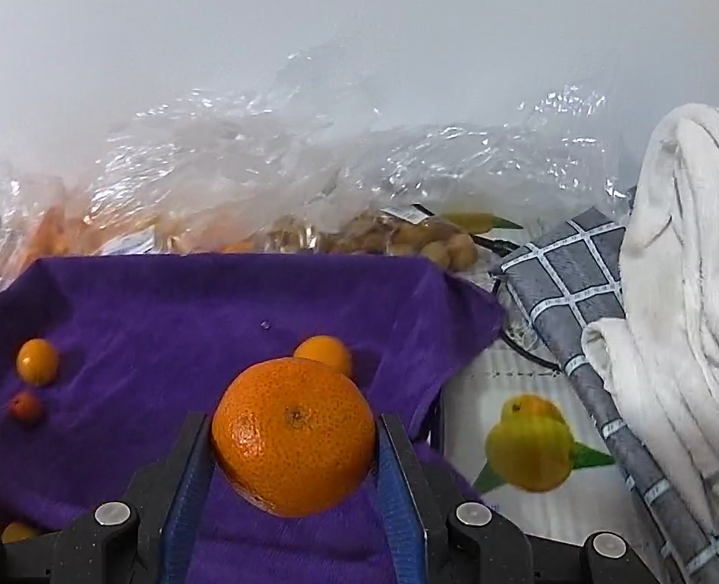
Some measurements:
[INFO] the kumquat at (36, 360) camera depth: 0.256 m
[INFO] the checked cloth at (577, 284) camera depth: 0.273 m
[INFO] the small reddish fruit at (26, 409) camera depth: 0.233 m
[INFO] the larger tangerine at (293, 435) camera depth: 0.098 m
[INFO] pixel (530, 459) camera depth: 0.226 m
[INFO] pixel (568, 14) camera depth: 0.316 m
